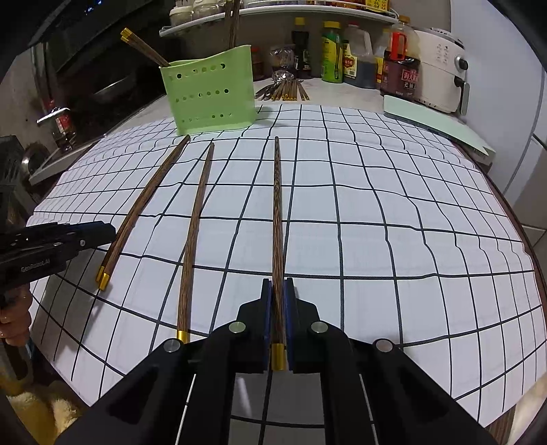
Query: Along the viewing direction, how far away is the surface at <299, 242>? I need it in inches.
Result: Approx. 6.0 inches
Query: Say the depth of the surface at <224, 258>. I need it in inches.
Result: Approx. 5.8 inches
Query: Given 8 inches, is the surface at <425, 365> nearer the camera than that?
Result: Yes
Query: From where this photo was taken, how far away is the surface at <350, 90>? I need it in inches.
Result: Approx. 19.5 inches
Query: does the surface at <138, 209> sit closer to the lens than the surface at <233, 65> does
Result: Yes
